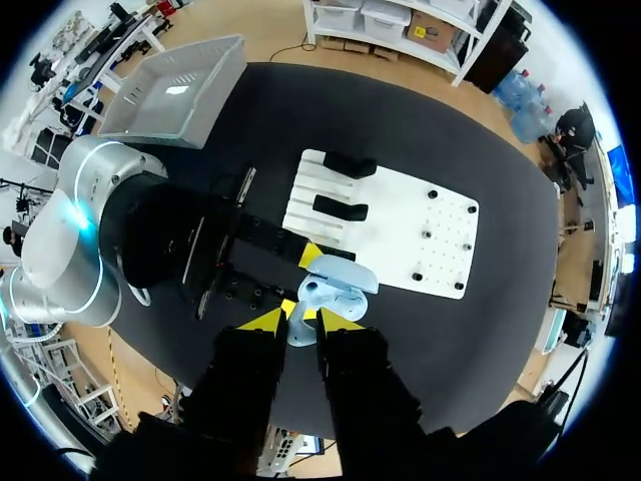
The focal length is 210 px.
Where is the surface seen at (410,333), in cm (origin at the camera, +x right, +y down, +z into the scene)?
(15.3, 14.9, 26.7)

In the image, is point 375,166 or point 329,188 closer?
point 375,166

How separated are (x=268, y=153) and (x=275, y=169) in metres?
0.030

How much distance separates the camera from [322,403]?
270mm

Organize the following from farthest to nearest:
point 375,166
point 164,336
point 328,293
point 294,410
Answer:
point 164,336, point 294,410, point 375,166, point 328,293

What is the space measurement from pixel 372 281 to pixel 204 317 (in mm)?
280

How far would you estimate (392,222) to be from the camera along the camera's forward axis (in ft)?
0.898

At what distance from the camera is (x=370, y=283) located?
132 mm

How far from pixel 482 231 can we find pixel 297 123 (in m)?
0.351

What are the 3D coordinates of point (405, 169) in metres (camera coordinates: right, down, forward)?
(0.144, -0.096, 0.283)

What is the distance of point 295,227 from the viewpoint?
0.283 metres

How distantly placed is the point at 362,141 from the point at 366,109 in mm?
66

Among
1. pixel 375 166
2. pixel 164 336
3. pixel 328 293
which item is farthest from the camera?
pixel 164 336

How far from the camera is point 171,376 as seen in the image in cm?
29.6

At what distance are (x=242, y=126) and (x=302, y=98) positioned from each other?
11.1cm

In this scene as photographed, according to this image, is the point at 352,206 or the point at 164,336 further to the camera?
the point at 164,336

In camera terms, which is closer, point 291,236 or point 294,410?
point 291,236

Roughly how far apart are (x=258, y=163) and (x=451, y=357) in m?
0.452

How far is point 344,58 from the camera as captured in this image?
1.096 m

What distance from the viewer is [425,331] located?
0.264 metres

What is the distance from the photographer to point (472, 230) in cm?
26.1

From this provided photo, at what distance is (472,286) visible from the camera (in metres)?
0.261

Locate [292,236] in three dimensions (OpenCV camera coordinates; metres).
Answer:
(-0.011, 0.002, 0.147)
